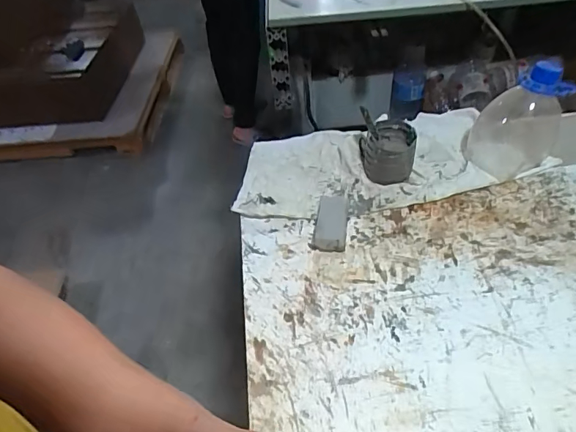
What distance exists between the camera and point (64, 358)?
0.987ft

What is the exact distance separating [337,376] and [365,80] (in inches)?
54.42

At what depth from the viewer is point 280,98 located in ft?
4.26

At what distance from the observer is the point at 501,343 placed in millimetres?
416

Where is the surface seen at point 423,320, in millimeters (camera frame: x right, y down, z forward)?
(136, 105, 438)

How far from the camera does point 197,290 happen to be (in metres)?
1.97

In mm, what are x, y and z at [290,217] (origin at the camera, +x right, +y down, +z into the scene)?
(3, 1, 548)

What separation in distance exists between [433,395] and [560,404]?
10.6cm

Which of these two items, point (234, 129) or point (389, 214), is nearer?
point (389, 214)

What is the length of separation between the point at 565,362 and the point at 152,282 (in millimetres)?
1902

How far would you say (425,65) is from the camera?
58.47 inches

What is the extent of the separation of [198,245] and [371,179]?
1.62 m

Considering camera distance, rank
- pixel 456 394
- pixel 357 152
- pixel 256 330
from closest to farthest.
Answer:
pixel 456 394 → pixel 256 330 → pixel 357 152

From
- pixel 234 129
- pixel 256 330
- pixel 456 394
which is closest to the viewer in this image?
pixel 456 394

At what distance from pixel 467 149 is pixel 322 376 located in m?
0.38

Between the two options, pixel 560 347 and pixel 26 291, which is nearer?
pixel 26 291

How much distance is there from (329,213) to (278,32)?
81.2 cm

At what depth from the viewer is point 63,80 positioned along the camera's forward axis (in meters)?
2.55

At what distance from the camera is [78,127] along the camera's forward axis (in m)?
2.56

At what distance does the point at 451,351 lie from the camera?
41.4 cm

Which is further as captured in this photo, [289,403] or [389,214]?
[389,214]

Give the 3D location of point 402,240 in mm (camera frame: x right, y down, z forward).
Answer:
(135, 29, 514)

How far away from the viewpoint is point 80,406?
0.29 metres
